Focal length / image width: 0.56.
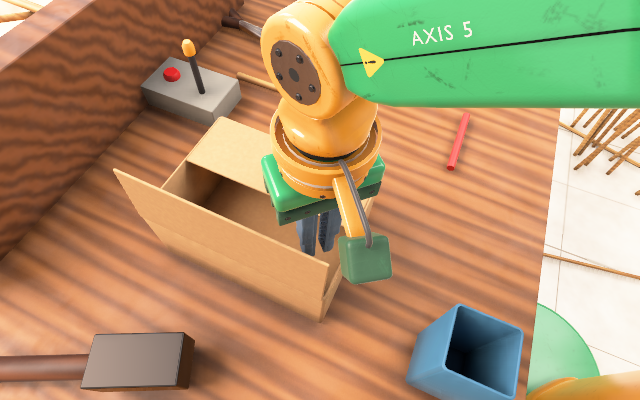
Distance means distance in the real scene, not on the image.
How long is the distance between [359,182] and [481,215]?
13.93 inches

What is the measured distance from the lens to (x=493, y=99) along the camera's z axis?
112 millimetres

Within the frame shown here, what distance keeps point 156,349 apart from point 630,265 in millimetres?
1542

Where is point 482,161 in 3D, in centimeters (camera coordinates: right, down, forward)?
(25.4, -6.0, 57.6)

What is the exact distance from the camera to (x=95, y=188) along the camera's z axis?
0.53m

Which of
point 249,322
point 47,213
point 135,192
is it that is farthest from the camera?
point 47,213

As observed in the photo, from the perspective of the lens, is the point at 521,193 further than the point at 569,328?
No

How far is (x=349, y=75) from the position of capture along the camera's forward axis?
149mm

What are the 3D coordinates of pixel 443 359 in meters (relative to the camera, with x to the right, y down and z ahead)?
(0.102, 0.131, 0.303)

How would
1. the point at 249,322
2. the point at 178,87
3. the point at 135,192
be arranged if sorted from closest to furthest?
the point at 135,192
the point at 249,322
the point at 178,87

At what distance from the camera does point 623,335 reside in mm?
1155

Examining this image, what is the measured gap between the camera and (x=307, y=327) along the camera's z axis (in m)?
0.44

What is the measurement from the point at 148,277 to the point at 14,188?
19.2cm

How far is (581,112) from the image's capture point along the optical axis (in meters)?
1.54

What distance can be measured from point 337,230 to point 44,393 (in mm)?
361

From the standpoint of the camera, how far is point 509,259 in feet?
1.61

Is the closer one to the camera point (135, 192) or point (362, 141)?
point (362, 141)

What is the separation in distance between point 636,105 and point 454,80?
46mm

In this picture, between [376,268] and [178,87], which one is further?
[178,87]

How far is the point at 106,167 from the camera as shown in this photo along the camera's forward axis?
544 mm

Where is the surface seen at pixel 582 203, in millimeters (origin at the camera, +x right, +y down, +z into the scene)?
(1000, 13, 1403)

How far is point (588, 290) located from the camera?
1.23 m

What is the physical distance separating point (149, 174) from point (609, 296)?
4.693 feet
